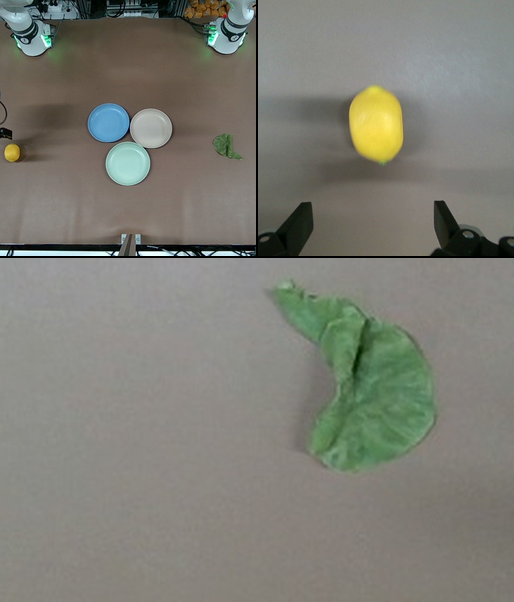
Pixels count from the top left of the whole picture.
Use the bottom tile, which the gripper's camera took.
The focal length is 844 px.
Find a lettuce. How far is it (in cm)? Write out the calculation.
Pixel: (367, 385)
Edge pixels: (343, 297), (382, 460)
Size in the image = sqrt((382 - 343)^2 + (460 - 297)^2) = 168 px
Actual size ≈ 12.0 cm
Depth = focal length * actual size / size in the image = 844 * 12.0 / 168 = 60.3 cm
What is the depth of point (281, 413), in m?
0.612
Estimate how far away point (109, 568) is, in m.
0.633
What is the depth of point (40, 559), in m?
0.637
